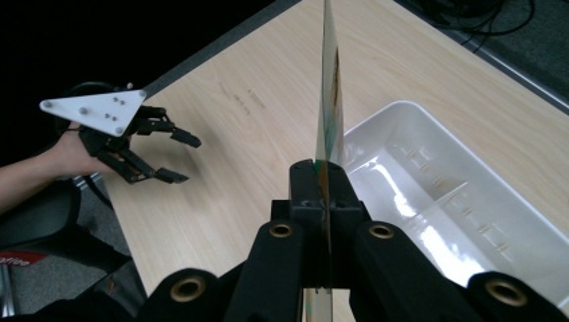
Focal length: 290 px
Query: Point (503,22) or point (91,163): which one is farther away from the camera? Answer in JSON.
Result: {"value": "point (503,22)"}
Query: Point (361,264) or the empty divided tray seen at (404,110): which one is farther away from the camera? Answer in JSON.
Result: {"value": "empty divided tray seen at (404,110)"}
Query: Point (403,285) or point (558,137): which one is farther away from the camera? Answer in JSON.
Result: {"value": "point (558,137)"}
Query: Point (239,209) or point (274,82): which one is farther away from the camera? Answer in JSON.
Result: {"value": "point (274,82)"}
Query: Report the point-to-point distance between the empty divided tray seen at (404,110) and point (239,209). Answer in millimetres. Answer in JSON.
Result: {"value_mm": 256}
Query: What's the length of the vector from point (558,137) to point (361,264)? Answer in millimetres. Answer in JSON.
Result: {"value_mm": 469}
